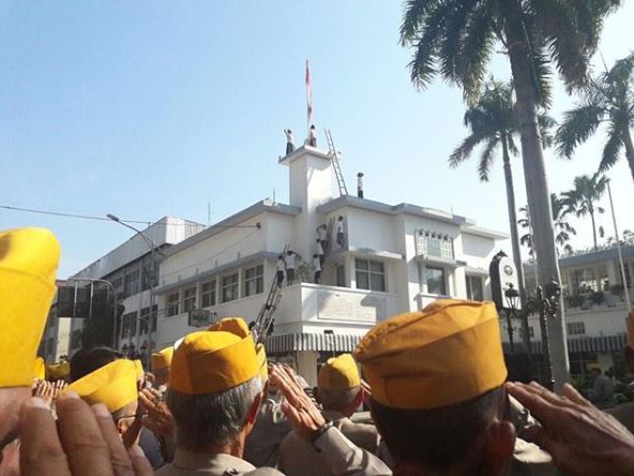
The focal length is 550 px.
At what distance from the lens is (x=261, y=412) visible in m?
3.46

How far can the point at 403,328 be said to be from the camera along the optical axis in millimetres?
1414

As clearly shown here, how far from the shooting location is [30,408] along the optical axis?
3.08ft

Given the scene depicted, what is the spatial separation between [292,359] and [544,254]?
9.28 metres

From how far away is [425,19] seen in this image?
14.8 m

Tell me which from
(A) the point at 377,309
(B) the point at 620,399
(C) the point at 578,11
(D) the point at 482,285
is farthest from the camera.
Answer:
(D) the point at 482,285

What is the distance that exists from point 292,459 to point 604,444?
6.32 ft

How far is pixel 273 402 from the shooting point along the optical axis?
3752 millimetres

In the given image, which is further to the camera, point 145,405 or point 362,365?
point 145,405

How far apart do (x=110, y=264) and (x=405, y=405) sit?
1433 inches

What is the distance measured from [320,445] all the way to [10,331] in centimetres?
157

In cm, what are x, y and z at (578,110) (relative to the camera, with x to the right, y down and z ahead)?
(955, -463, 1999)

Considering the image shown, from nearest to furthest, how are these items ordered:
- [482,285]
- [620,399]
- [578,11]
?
[620,399] → [578,11] → [482,285]

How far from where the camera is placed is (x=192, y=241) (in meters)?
24.3

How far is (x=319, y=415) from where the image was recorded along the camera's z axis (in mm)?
2307

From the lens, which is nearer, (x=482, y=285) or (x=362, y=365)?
(x=362, y=365)

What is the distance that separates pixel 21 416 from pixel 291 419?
1466 mm

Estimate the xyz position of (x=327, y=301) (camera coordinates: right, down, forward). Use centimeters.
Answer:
(35, 217, 1869)

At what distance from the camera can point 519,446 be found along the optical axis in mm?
2056

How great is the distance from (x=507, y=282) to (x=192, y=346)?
10527mm

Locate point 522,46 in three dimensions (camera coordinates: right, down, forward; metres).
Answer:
(5.09, -4.74, 13.60)

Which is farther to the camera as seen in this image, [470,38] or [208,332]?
[470,38]

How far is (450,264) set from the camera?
73.4 feet
